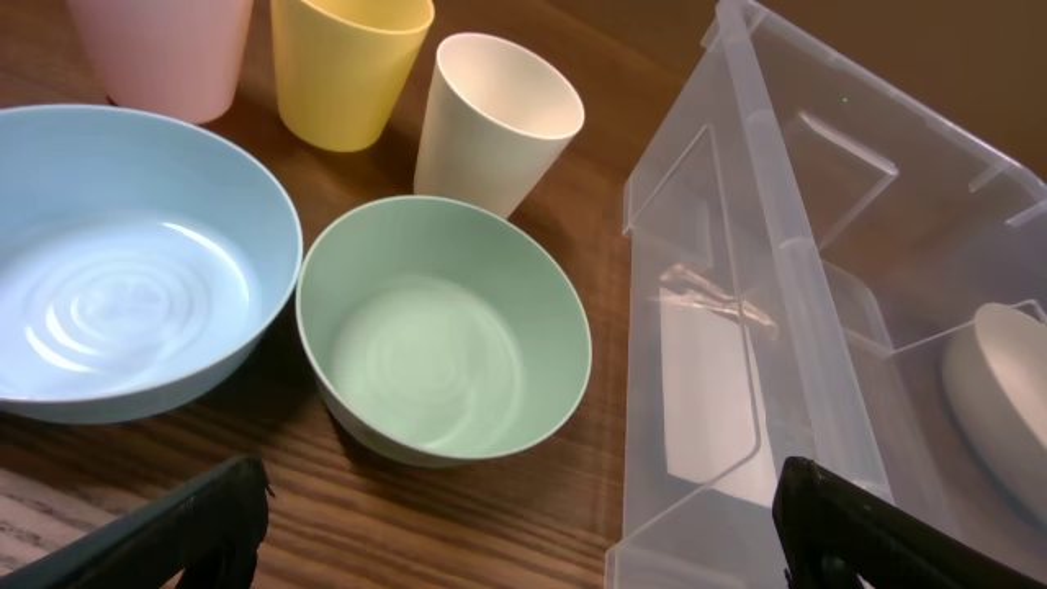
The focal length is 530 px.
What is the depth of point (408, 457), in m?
0.192
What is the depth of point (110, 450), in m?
0.174
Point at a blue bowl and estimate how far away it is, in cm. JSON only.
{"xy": [151, 231], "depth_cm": 21.8}
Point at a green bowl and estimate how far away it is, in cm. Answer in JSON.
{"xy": [445, 326], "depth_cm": 25.3}
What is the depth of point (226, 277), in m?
0.219
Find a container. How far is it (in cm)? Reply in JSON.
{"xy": [835, 223], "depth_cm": 41.6}
